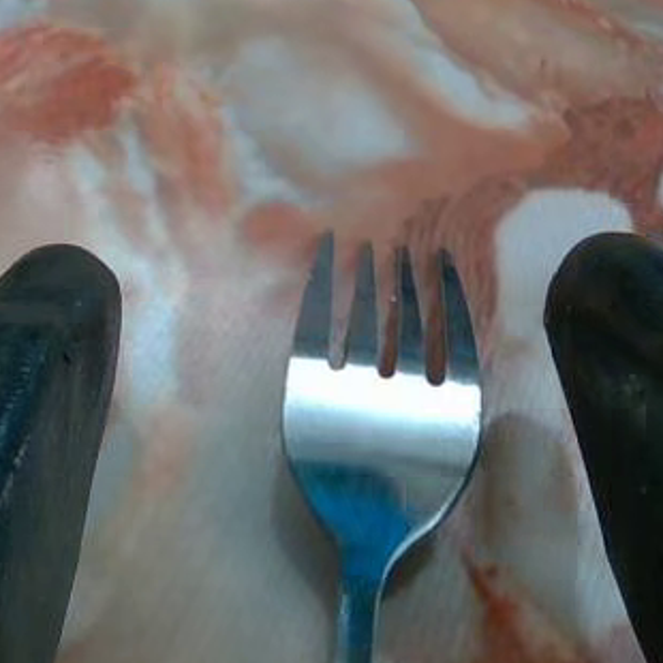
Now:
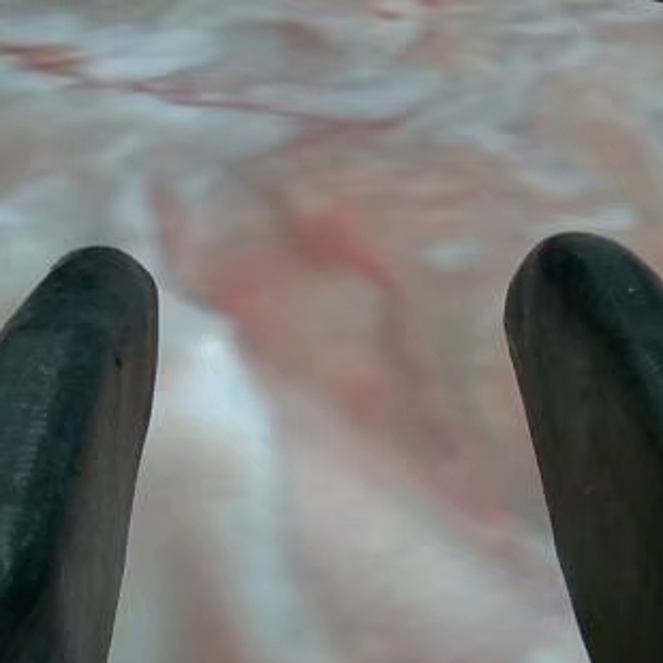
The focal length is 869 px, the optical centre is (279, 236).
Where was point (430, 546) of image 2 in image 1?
[565, 35]
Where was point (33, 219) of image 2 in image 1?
out of view
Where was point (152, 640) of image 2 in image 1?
[380, 116]
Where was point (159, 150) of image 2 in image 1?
out of view
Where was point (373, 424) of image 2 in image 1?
out of view
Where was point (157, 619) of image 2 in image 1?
[375, 103]
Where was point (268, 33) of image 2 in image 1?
out of view
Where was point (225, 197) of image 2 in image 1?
out of view
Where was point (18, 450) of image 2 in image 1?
on the gripper
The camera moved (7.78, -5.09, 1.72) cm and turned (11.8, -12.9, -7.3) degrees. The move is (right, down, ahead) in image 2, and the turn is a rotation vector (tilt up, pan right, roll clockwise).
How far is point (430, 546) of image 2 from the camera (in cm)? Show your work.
Same point in image 1: (565, 35)
Lens distortion: small
Without the rotation = (565, 35) rotated by (-11.8, 12.9, 7.3) degrees = (808, 260)
Shift in x = 808 − 430 = 378 px
Pixels from centre = 808 − 279 = 529 px
Depth = (focal length × move right − pixels from centre × move ahead) / shift = (869 × 7.78 − 529 × 1.72) / 378 = (6760.82 − 909.88) / 378 = 5850.94 / 378 = 15.5 cm
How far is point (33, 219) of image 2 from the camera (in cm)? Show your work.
Same point in image 1: out of view, so can't triangulate
Depth ≈ 24.2 cm
